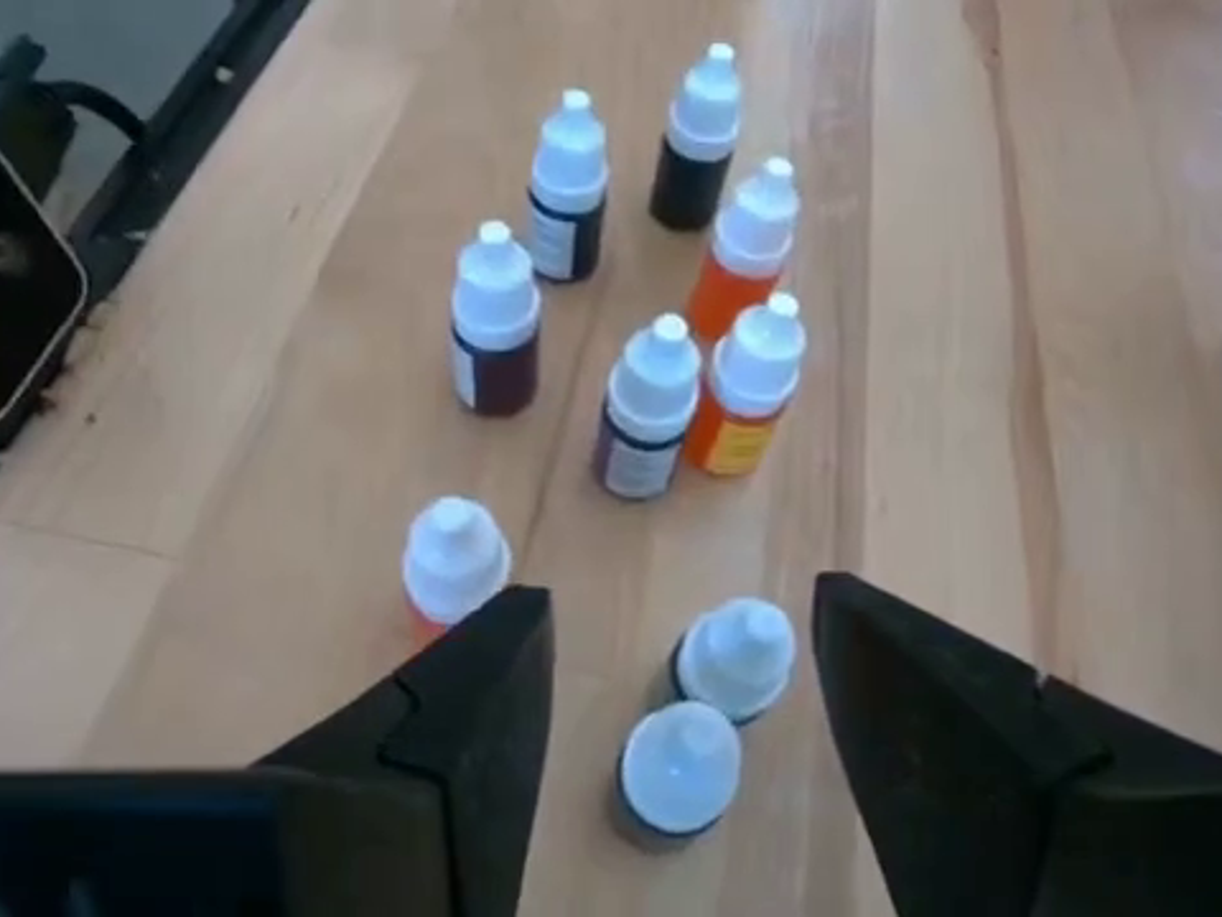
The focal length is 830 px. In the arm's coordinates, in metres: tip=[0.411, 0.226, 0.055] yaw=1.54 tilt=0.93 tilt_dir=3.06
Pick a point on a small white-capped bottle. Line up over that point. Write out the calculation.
Small white-capped bottle: at (737, 648)
Spot straight below the gripper: (655, 686)
Gap right in the image: about 0.010 m
Gap up in the image: about 0.000 m
Image right, in the arm's axes = (cos(yaw), sin(yaw)) = (cos(1.54), sin(1.54)) = (0.031, 1.000)
Image up, in the arm's axes = (-sin(yaw), cos(yaw)) = (-1.000, 0.031)
Move = gap right * image right + gap up * image up = 0.010 * (0.031, 1.000) + 0.000 * (-1.000, 0.031) = (0.000, 0.010) m
Goal = tip + move = (0.411, 0.226) + (0.000, 0.010) = (0.411, 0.236) m
Distance to move = sqrt(0.000^2 + 0.010^2) = 0.010 m
Lined up already (within 0.02 m)? 0.010 < 0.02, so yes
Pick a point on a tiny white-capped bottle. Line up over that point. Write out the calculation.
Tiny white-capped bottle: at (701, 126)
Spot straight below the gripper: (655, 686)
Gap right in the image: about 0.013 m
Gap up in the image: about 0.133 m
Image right, in the arm's axes = (cos(yaw), sin(yaw)) = (cos(1.54), sin(1.54)) = (0.031, 1.000)
Image up, in the arm's axes = (-sin(yaw), cos(yaw)) = (-1.000, 0.031)
Move = gap right * image right + gap up * image up = 0.013 * (0.031, 1.000) + 0.133 * (-1.000, 0.031) = (-0.133, 0.017) m
Goal = tip + move = (0.411, 0.226) + (-0.133, 0.017) = (0.278, 0.243) m
Distance to move = sqrt((-0.133)^2 + 0.017^2) = 0.134 m
Lined up already (within 0.02 m)? 0.134 >= 0.02, so no
